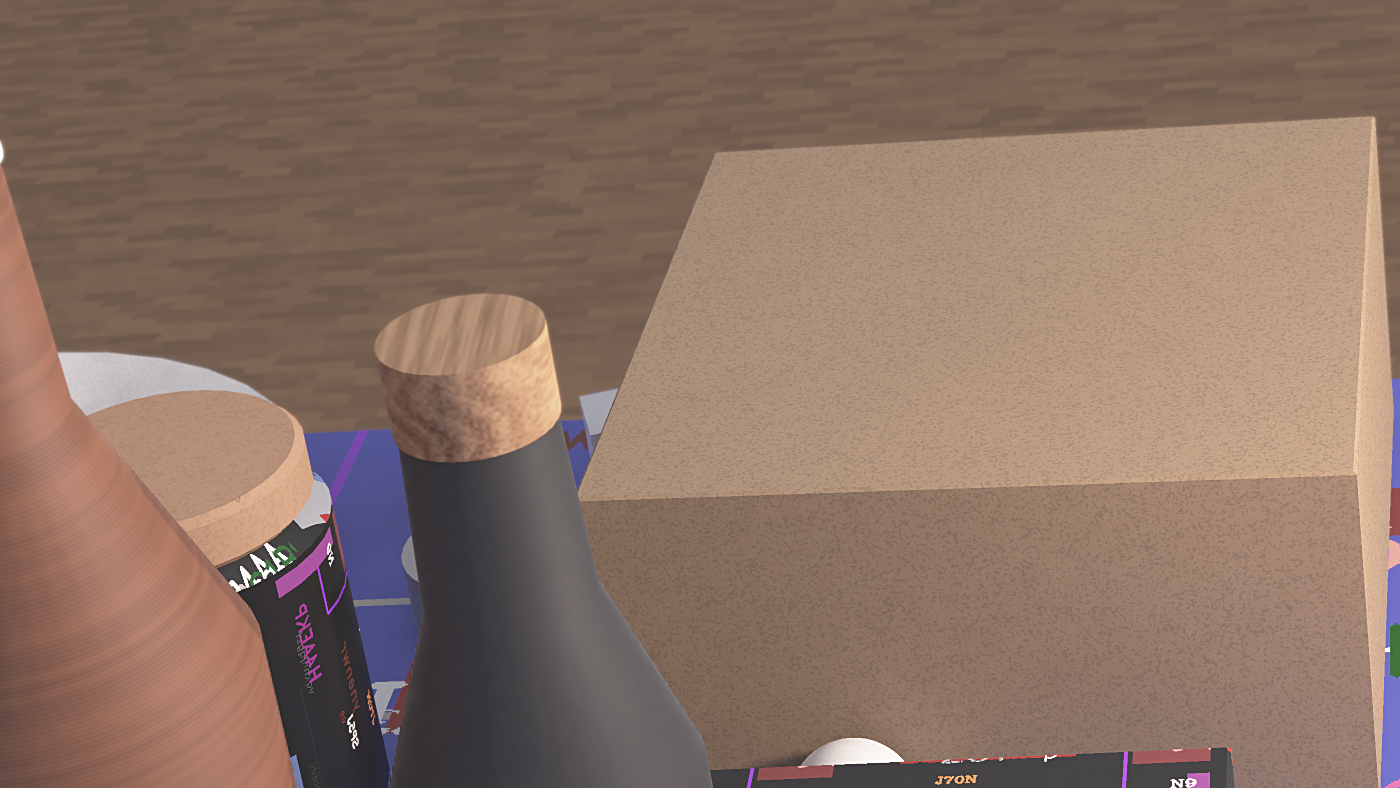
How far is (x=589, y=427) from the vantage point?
1.051 meters

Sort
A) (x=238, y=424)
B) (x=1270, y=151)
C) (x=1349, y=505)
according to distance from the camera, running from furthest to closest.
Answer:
(x=1270, y=151) > (x=238, y=424) > (x=1349, y=505)

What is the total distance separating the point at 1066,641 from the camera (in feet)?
2.847

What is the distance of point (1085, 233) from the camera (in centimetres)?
95.8

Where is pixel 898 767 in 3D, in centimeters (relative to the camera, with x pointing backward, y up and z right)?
(-78.9, -7.9, 4.2)

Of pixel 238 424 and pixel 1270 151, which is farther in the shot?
pixel 1270 151

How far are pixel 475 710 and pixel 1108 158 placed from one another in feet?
1.278

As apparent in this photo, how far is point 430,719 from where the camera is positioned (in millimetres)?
663

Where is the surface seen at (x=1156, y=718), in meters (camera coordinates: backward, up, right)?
(-0.874, -0.076, 0.107)

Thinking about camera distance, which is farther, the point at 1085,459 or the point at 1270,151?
the point at 1270,151

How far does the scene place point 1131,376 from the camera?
0.887 m

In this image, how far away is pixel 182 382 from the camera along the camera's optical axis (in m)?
1.119

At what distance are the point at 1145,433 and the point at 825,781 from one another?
12.9 centimetres

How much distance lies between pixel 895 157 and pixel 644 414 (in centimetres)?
14.7

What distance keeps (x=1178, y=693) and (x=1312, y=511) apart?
0.059 m

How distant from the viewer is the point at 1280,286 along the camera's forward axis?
91.6 cm

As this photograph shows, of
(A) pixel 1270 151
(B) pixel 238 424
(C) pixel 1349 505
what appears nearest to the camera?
(C) pixel 1349 505

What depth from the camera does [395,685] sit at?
3.237 feet

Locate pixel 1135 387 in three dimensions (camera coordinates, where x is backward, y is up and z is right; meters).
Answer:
(-0.881, 0.002, 0.103)

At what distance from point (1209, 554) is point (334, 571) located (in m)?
0.211

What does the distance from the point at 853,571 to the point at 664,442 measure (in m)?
0.058

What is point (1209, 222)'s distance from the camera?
37.53 inches
